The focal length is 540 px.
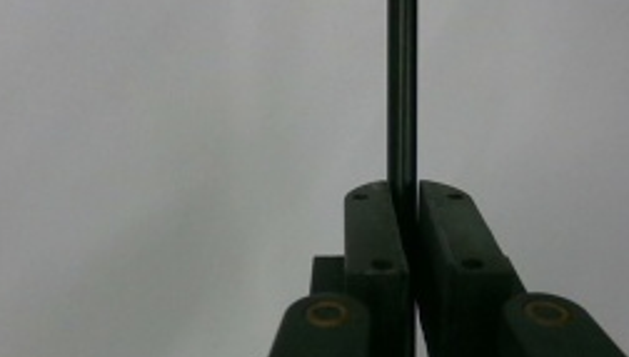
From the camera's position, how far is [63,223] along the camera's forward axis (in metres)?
0.18

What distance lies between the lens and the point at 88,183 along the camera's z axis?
0.584 ft

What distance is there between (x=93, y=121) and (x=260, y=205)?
0.06m

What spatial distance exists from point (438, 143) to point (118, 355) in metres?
0.12

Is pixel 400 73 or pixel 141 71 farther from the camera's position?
pixel 141 71

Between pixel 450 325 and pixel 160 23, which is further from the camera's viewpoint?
pixel 160 23

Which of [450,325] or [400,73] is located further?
[400,73]

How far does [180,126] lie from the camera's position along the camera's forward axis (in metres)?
0.18

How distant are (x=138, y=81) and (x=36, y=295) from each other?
0.07 m

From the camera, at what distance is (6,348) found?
0.17 metres

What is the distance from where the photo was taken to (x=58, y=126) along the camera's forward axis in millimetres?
181

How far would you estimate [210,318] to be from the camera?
17.2 centimetres

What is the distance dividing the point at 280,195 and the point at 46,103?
81mm

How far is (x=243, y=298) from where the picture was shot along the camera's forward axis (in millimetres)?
173

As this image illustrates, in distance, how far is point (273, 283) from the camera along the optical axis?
17.4 centimetres

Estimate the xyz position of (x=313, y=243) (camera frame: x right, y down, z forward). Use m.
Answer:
(0.000, 0.021, 0.176)

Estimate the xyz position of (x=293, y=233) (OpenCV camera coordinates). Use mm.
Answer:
(-6, 18, 177)

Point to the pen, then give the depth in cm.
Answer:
(400, 41), 9.2 cm
